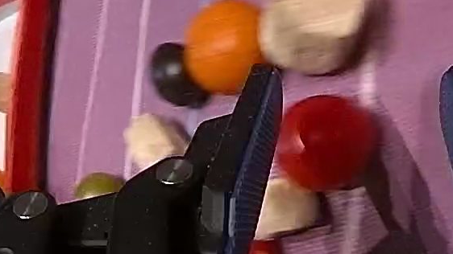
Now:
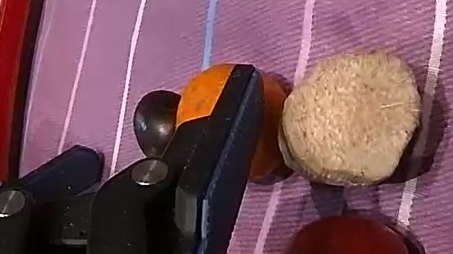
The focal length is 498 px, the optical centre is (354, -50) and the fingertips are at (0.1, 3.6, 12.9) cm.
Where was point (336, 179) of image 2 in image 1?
[308, 60]
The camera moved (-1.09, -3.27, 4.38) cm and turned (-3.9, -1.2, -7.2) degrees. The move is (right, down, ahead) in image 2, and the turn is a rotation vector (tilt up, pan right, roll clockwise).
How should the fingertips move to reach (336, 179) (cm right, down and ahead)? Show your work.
Match in image 1: (308, 60)
Lens distortion: too large to triangulate
Depth: about 11.0 cm
Right of the camera: about -0.4 cm
Down from the camera: about 5.5 cm
Offset = (right, down, depth) - fingertips = (-0.4, 5.5, 11.0) - (0.1, 3.6, 12.9) = (-0.5, 1.9, -1.9) cm
Is that point where the fingertips would close? maybe
